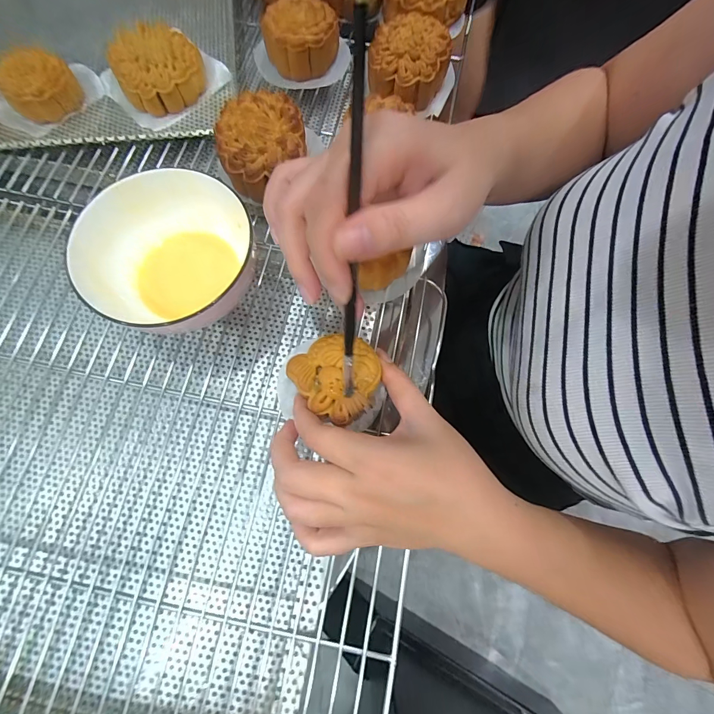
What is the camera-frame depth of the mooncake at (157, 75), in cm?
32.6
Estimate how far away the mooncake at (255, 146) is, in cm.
29.5
